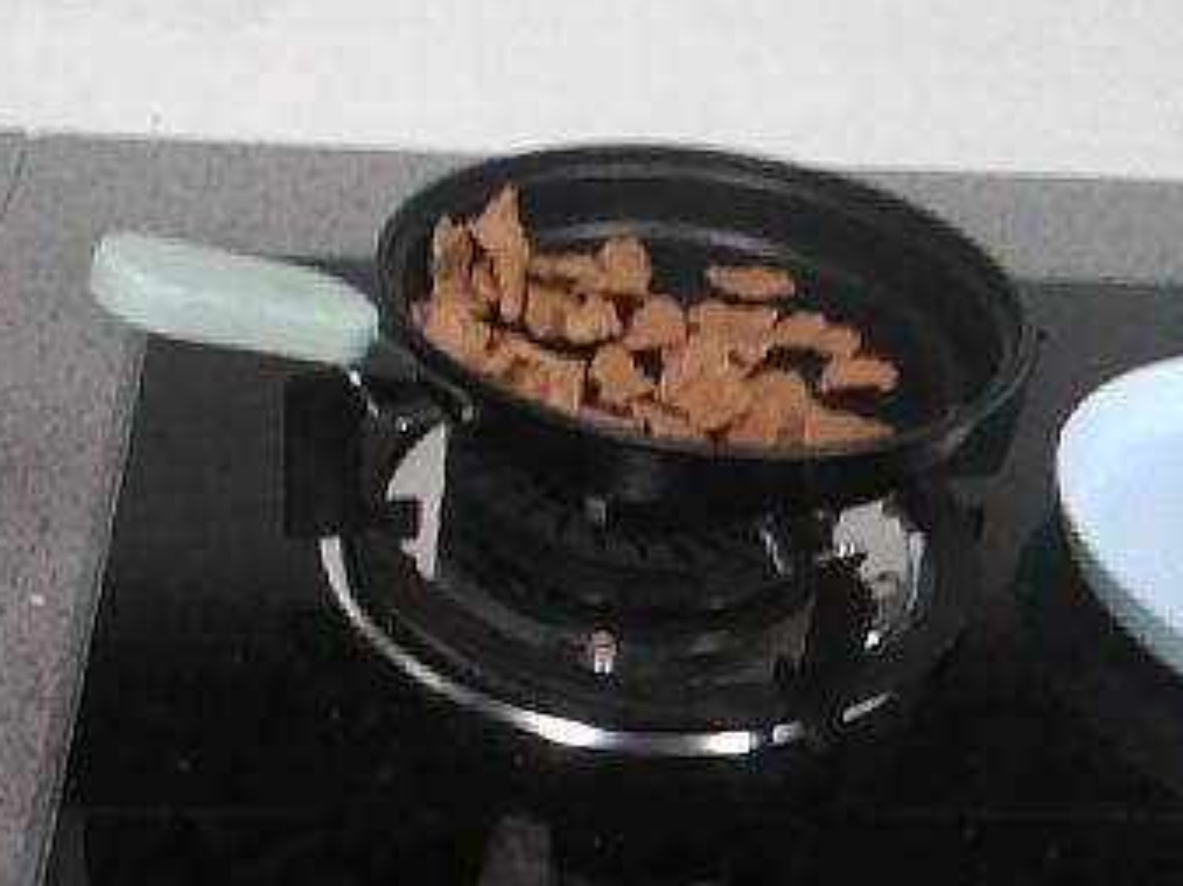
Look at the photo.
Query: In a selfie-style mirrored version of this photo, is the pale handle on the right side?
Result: yes
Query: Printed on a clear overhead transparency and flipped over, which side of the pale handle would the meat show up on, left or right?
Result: left
